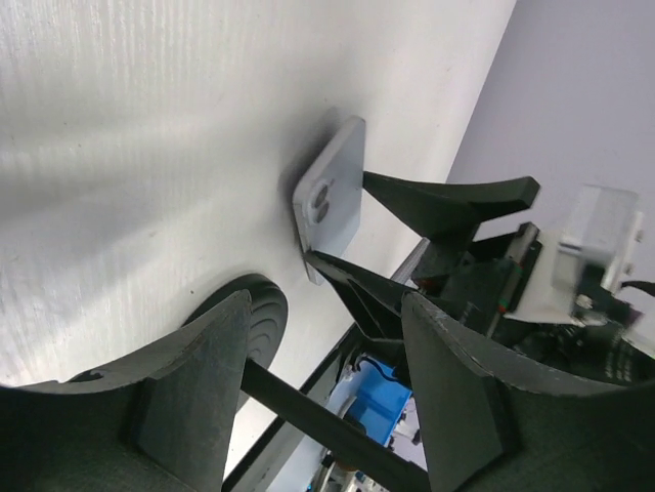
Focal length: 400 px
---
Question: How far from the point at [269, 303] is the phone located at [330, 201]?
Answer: 7.8cm.

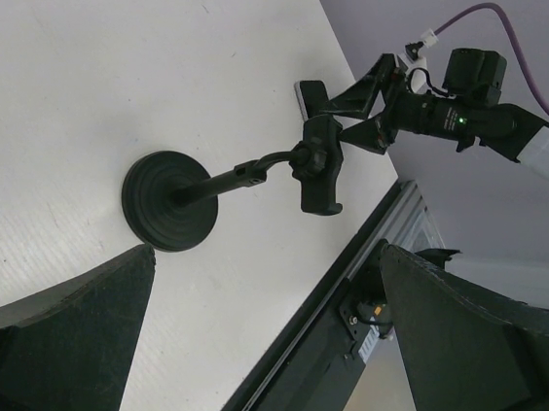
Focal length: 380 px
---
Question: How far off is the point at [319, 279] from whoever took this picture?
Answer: 57.9cm.

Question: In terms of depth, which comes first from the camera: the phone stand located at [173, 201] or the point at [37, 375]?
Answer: The point at [37, 375].

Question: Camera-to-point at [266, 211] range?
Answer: 52.5cm.

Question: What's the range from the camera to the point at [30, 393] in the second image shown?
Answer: 7.3cm.

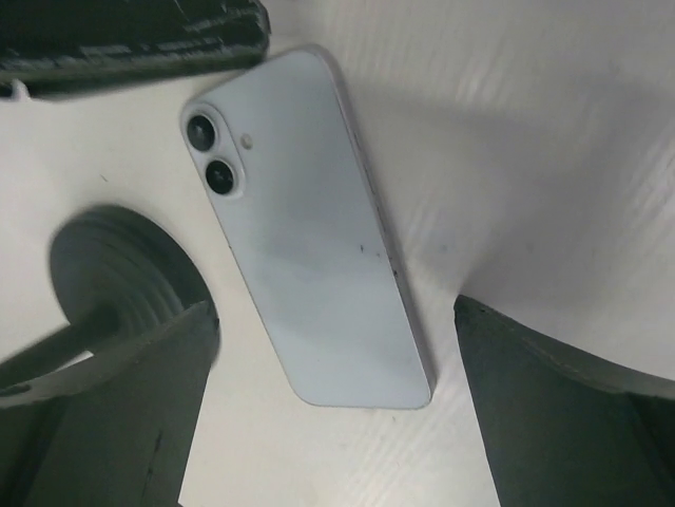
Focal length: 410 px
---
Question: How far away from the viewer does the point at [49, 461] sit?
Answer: 6.4cm.

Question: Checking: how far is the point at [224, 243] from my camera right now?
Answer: 19.0cm.

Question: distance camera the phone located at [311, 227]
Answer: 16.6cm.

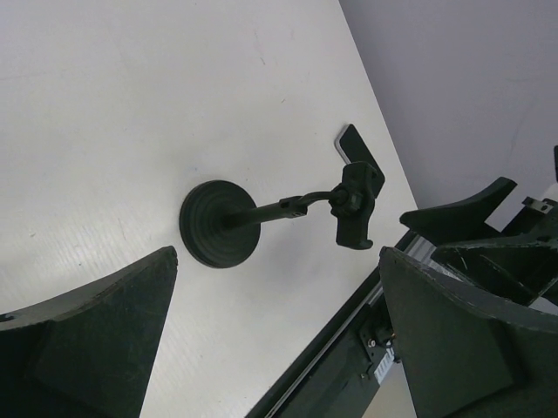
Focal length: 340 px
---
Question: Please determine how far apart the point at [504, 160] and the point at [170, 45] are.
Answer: 65.2cm.

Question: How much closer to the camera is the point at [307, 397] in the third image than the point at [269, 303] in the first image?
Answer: 4.5cm.

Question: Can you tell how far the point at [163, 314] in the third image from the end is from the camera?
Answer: 39.8cm.

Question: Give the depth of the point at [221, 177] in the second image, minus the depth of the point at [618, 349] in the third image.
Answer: 21.4cm.

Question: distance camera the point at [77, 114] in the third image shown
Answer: 19.6cm.

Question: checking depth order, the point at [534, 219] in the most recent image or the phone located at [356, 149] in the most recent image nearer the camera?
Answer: The point at [534, 219] in the most recent image.

